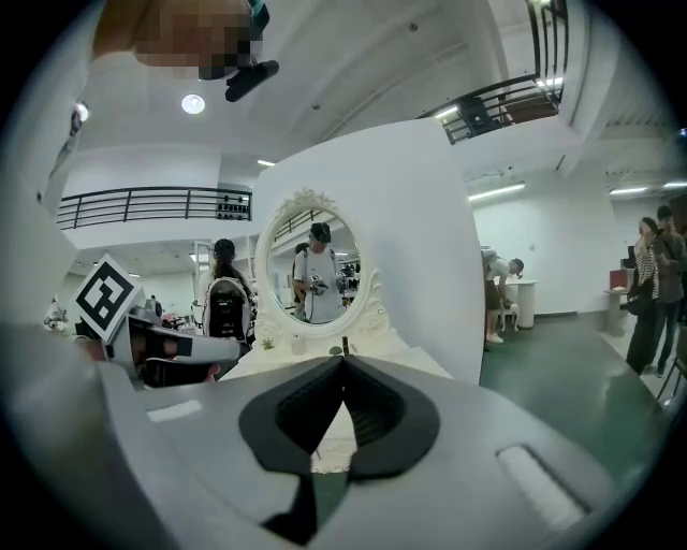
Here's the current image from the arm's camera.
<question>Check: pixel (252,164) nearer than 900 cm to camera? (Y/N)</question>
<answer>Y</answer>
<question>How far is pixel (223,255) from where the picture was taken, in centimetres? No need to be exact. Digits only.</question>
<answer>100</answer>
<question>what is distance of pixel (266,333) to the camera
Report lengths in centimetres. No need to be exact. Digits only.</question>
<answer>71</answer>
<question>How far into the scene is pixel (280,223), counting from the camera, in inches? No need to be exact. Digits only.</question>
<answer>29</answer>
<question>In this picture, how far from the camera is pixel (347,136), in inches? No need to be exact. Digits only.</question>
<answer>44</answer>
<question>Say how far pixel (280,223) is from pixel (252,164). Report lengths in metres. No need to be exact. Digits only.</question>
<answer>4.95</answer>
